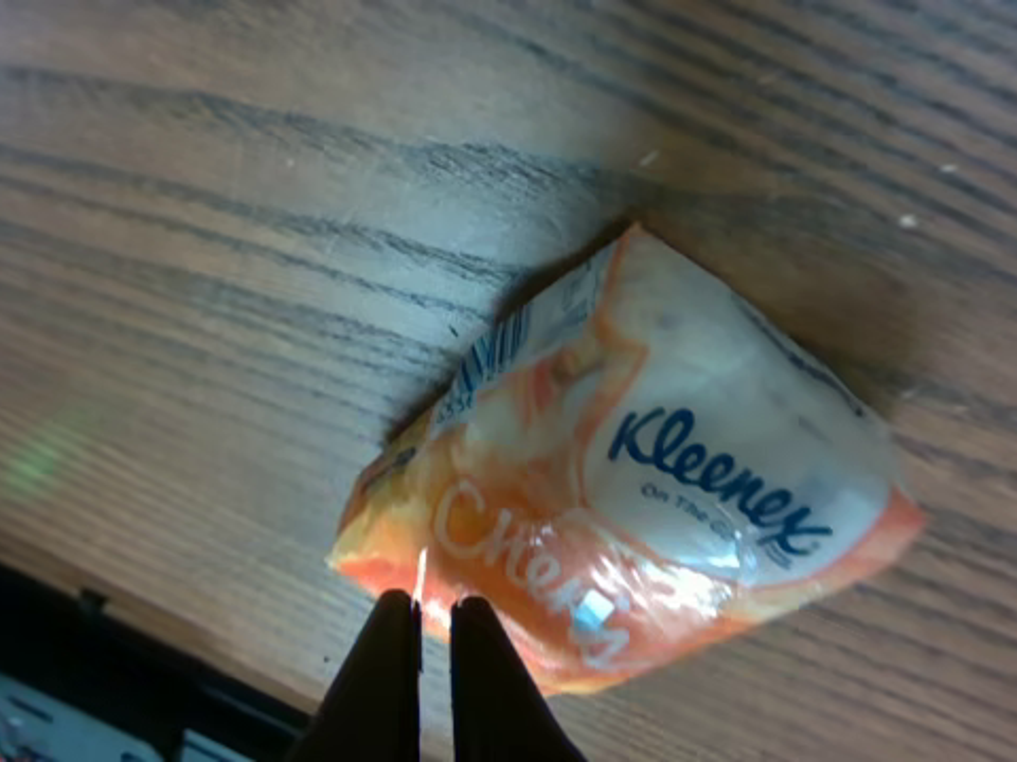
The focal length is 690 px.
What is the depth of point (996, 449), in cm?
10.1
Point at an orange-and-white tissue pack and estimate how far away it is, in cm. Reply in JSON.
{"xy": [640, 483], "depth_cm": 8.5}
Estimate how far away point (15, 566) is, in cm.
22.3
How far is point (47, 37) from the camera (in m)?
0.108
